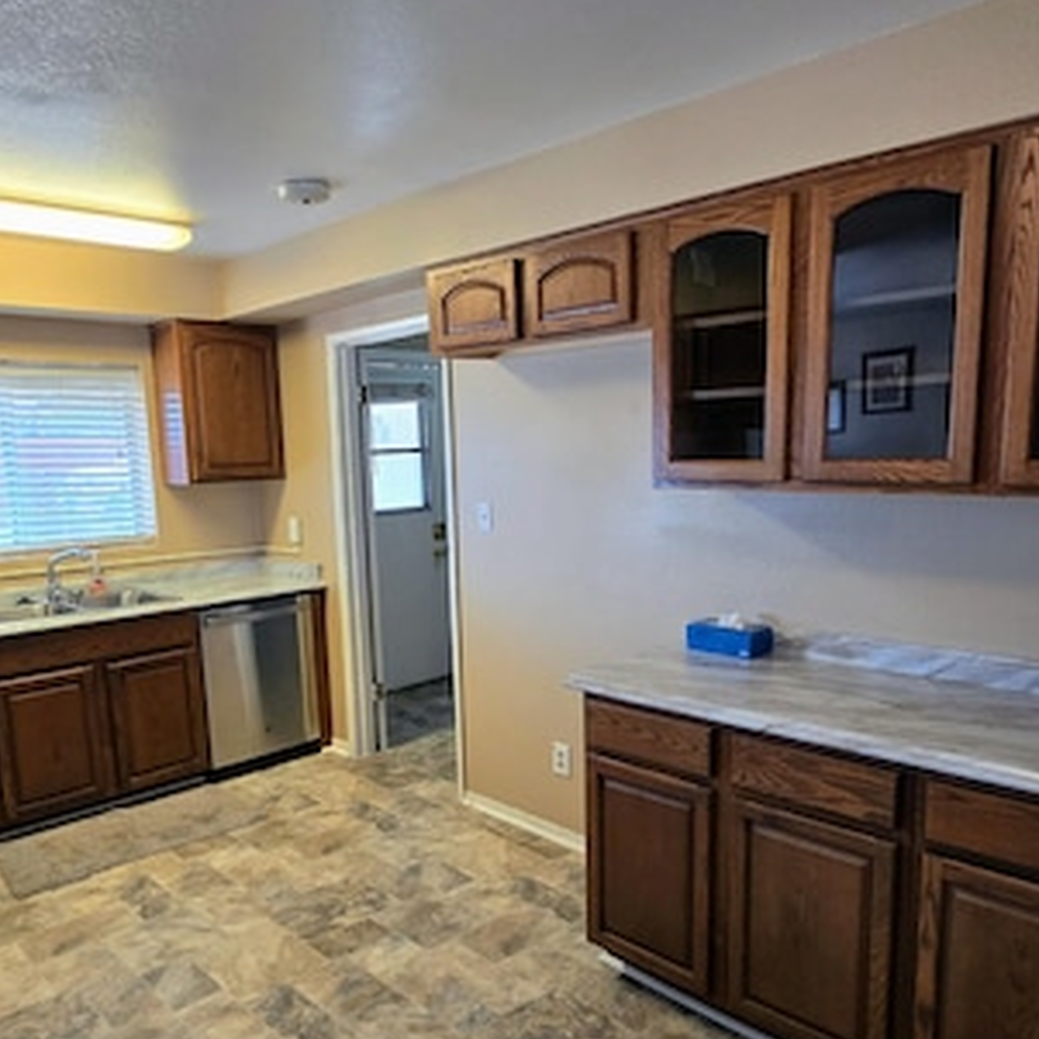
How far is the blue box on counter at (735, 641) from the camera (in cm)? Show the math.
Edges: (683, 635), (774, 643)
True span ≈ 26.9 cm
Span in pixels = sqrt((774 - 683)^2 + (643 - 635)^2) = 91 px
Focal length ≈ 890 px
Depth = focal length * true span / span in pixels = 890 * 26.9 / 91 = 263.1 cm
